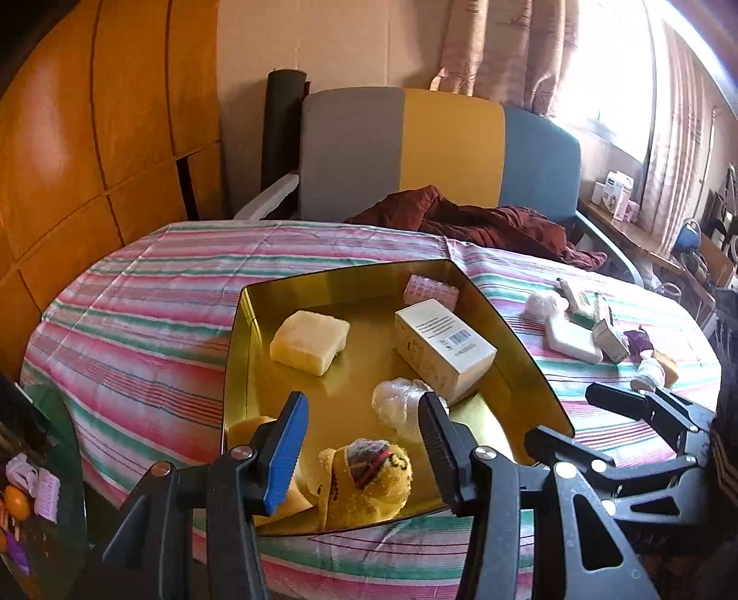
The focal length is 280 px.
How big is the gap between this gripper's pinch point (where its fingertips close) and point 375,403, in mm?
111

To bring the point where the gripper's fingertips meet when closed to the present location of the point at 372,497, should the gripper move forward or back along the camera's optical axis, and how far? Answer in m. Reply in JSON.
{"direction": "forward", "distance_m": 0.024}

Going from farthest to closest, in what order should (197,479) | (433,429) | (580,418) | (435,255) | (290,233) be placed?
(290,233), (435,255), (580,418), (433,429), (197,479)

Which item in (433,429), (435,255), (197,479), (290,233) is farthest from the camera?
(290,233)

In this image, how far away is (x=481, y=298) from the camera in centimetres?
30.4

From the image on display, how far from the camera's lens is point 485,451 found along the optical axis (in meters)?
0.077

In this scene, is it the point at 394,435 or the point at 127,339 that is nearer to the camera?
the point at 394,435

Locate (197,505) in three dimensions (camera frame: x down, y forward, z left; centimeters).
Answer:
(5.5, 6.3, 5.0)

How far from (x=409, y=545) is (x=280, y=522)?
0.097m

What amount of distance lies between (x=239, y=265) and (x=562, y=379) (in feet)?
1.676

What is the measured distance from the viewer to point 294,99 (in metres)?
0.849

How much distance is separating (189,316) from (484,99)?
1.147 metres

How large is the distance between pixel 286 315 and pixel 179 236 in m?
0.443

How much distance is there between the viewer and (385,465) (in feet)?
0.519

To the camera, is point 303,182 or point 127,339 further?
point 303,182

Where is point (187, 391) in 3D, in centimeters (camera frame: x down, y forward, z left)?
(7.5, 26.3, 19.3)

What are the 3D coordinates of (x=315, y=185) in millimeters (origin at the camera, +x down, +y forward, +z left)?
(-505, 955, 176)

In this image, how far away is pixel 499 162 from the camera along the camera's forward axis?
0.815 m

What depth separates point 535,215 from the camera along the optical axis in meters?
0.606

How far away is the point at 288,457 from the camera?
3.55 inches

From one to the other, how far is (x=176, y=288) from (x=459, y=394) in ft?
1.484

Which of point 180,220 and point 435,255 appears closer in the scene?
point 435,255

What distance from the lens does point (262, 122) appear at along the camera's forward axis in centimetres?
102.5

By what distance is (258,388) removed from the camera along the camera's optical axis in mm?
273

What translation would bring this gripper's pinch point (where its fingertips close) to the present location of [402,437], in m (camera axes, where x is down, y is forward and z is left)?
(0.058, 0.087, -0.033)

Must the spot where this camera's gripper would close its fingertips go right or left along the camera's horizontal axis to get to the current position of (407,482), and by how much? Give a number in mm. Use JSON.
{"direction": "right", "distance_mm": 29}

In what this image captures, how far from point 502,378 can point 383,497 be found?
0.194 metres
